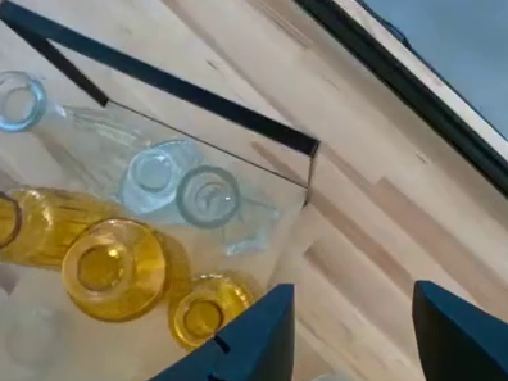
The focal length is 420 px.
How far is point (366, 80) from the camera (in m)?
0.427
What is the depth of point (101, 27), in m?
0.422
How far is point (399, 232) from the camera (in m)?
0.417
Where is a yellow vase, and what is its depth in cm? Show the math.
Pixel: (23, 222)
Endpoints: (36, 266), (45, 188)
Size in the image = √((45 − 36)² + (266 − 188)²) = 79 px
True size ≈ 5.3 cm
Depth = focal length × true size ÷ size in the image = 420 × 5.3 ÷ 79 = 28.2 cm
